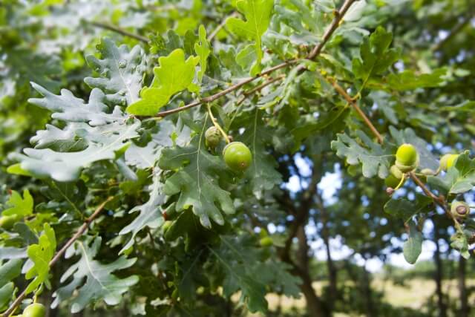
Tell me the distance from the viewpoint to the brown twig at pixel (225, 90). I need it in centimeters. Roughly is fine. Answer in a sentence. The brown twig at pixel (225, 90) sits 44 centimeters from the camera.
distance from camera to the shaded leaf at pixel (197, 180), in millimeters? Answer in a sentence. Measured from the camera, the shaded leaf at pixel (197, 180) is 419 millimeters away.
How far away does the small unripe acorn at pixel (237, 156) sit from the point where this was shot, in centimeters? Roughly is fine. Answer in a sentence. Measured from the camera, the small unripe acorn at pixel (237, 156) is 41 centimeters away.
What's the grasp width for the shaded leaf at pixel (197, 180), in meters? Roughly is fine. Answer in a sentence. For the shaded leaf at pixel (197, 180), the width is 0.06 meters.
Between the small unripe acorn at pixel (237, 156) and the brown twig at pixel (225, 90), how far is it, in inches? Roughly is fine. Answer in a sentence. In the real scene, the brown twig at pixel (225, 90) and the small unripe acorn at pixel (237, 156) are separated by 2 inches, point to point.
